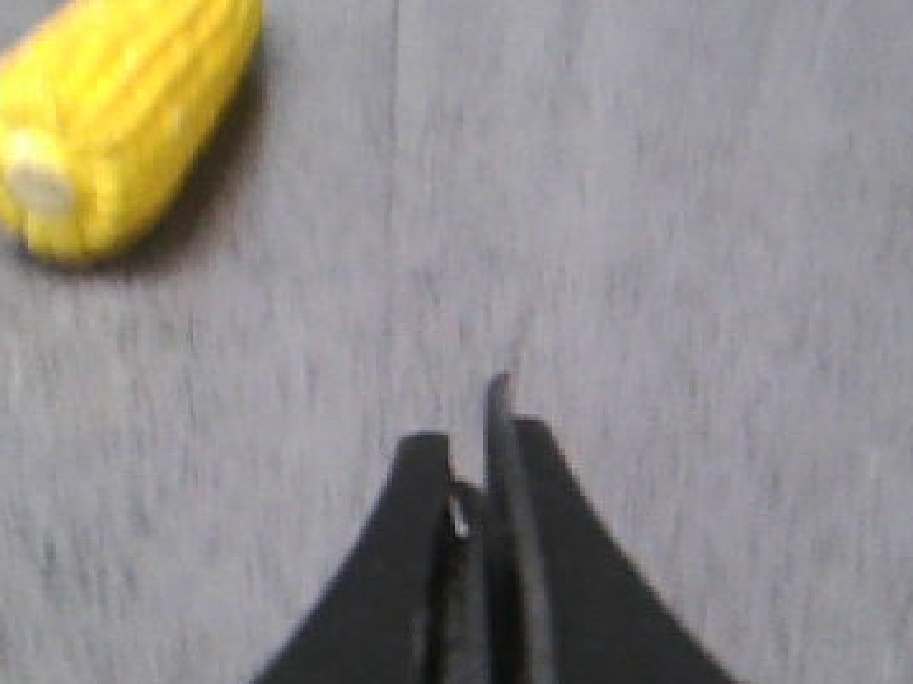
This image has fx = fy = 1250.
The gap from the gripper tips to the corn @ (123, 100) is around 21.0 cm.
